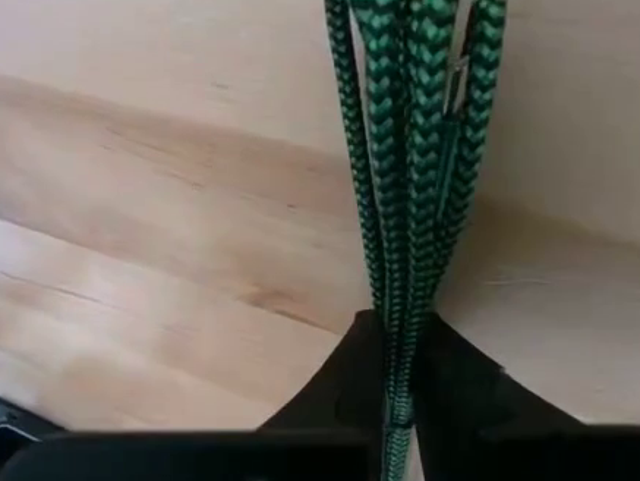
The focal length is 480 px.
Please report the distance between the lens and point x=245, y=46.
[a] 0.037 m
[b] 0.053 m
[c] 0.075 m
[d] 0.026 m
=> [c]
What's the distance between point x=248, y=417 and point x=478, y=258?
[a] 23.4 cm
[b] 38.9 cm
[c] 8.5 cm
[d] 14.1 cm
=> [c]
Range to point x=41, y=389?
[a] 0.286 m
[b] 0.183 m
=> [b]
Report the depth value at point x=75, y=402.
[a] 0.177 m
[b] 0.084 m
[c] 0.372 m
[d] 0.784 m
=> [a]
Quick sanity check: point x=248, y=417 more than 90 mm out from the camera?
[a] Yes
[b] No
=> [a]
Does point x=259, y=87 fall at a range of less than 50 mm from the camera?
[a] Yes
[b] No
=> [b]
